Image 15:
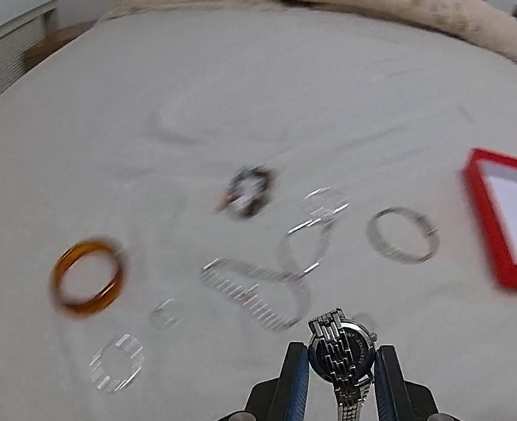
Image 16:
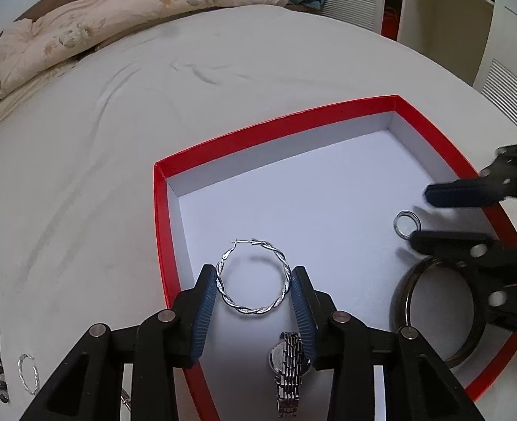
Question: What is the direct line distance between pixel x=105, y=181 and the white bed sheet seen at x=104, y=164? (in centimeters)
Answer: About 2.8cm

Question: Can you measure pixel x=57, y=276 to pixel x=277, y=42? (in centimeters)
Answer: About 48.9cm

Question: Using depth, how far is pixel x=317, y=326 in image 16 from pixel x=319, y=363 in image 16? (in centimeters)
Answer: About 1.4cm

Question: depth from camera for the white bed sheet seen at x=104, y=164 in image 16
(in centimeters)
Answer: About 20.2cm

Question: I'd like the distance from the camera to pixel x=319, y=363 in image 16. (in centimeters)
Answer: About 6.4cm

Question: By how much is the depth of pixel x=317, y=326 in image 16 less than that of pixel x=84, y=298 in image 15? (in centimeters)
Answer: 20.4cm

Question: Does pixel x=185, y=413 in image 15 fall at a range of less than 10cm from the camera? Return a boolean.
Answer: False

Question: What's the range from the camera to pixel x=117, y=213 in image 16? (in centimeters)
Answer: About 16.5cm

